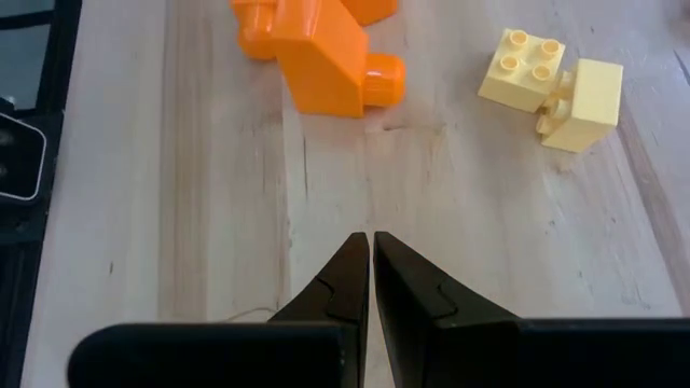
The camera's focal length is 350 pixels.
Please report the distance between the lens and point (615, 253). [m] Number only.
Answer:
0.165
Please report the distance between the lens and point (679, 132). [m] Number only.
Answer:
0.179
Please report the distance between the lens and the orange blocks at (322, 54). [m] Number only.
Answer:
0.151
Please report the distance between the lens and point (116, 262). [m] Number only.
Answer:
0.188
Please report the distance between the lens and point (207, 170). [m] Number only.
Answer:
0.199
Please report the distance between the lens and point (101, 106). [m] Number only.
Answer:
0.219
